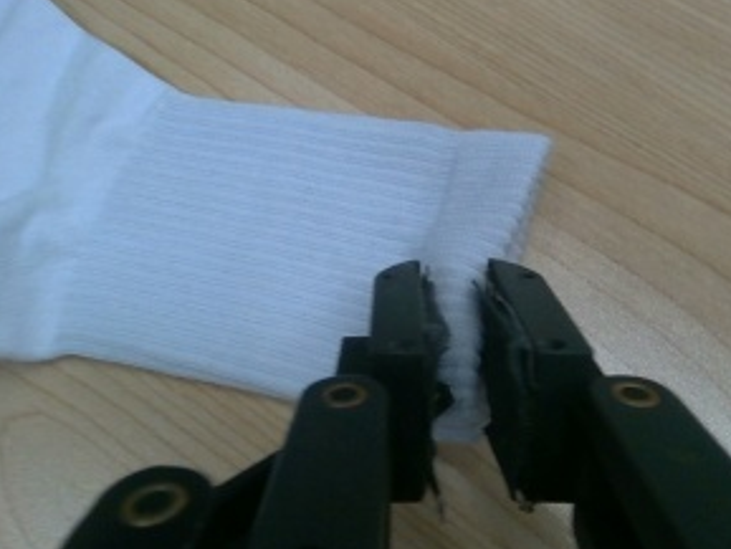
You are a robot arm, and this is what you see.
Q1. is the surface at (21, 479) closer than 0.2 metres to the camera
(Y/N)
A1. Y

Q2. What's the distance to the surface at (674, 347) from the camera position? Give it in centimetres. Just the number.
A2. 11.1

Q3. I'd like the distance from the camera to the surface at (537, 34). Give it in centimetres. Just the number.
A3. 14.4

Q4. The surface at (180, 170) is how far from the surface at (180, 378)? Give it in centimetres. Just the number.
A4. 4.7

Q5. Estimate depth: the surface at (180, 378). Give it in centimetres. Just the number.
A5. 11.8

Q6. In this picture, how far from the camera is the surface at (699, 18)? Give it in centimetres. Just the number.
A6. 13.7

